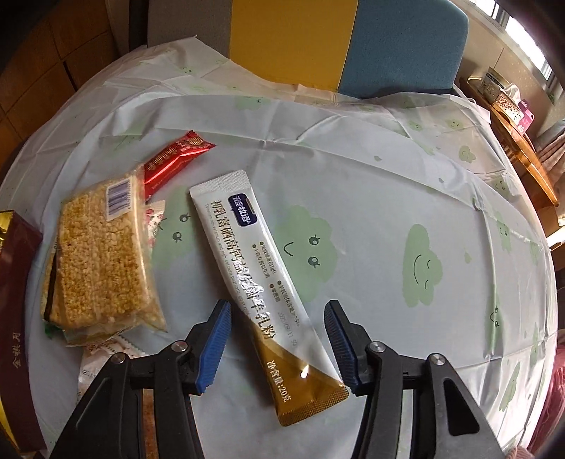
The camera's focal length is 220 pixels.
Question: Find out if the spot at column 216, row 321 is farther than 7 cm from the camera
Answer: yes

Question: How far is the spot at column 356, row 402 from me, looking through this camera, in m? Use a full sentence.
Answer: The camera sees the spot at column 356, row 402 at a depth of 0.107 m.

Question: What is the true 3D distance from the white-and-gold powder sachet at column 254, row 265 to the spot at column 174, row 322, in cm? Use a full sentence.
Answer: As the crow flies, the white-and-gold powder sachet at column 254, row 265 to the spot at column 174, row 322 is 6.3 cm.

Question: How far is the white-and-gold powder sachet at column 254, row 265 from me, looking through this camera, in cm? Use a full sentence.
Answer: The estimated depth of the white-and-gold powder sachet at column 254, row 265 from the camera is 13.0 cm.

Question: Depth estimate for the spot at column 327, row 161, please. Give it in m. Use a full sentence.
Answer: The estimated depth of the spot at column 327, row 161 from the camera is 0.170 m.

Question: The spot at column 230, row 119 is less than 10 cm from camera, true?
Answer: no

